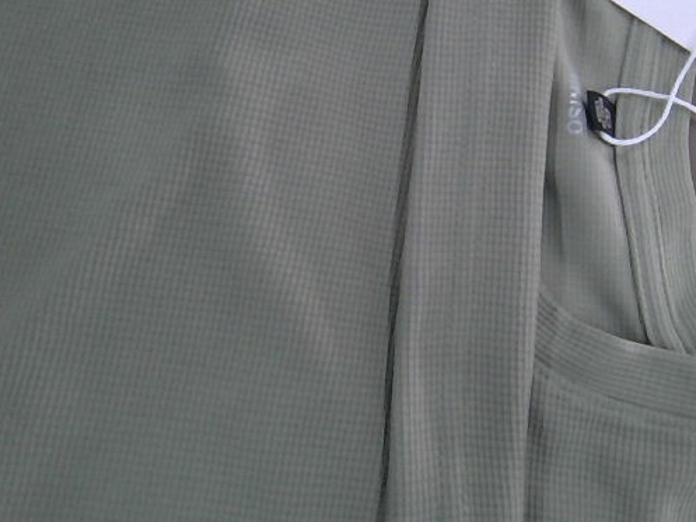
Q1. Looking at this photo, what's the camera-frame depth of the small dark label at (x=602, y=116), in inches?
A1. 8.1 in

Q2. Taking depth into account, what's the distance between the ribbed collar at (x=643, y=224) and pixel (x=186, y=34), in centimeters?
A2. 15.7 cm

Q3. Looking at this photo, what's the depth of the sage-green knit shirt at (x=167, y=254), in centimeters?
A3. 19.5 cm

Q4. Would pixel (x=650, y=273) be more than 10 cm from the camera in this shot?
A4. yep

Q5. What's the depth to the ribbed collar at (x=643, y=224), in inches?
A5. 8.0 in

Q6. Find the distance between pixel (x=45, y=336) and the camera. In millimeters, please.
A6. 190 mm

